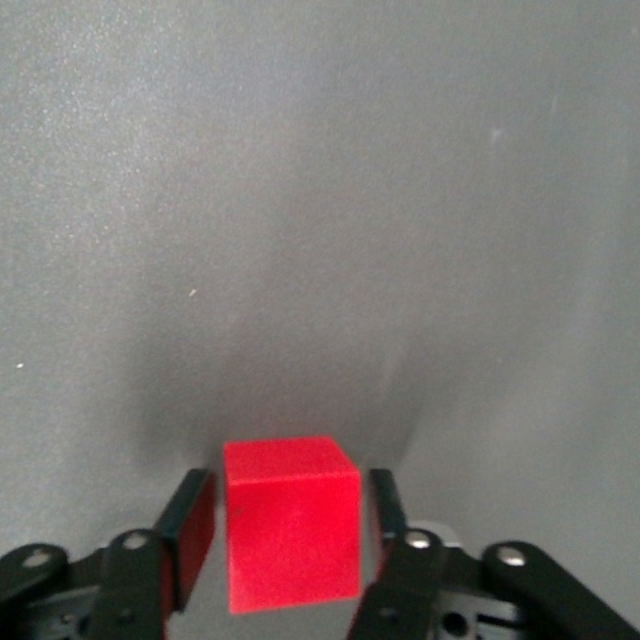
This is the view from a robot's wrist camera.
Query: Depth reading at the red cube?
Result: approximately 12.7cm
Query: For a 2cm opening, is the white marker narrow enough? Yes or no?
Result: I can't see the white marker here.
